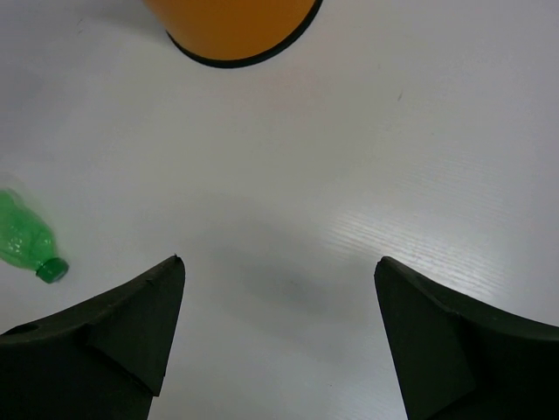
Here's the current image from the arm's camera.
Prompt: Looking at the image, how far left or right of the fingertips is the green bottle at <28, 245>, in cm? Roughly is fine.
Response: 33 cm to the left

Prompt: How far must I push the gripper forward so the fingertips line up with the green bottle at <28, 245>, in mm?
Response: ~181 mm

